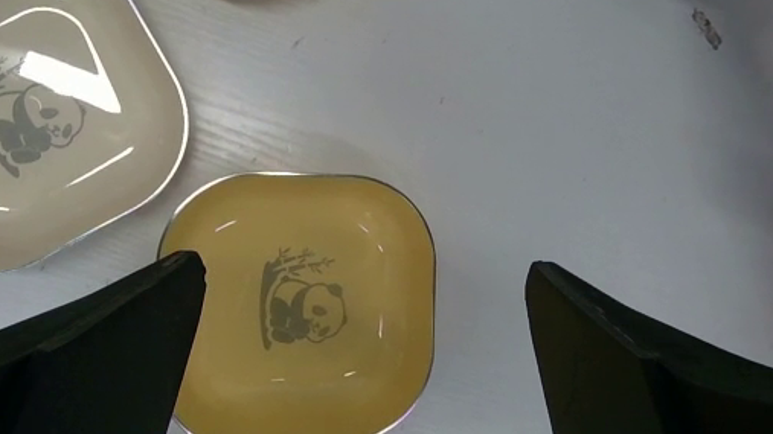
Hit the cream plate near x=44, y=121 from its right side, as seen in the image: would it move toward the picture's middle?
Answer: No.
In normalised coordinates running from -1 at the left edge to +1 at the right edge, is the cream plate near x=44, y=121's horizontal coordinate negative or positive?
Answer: Negative.
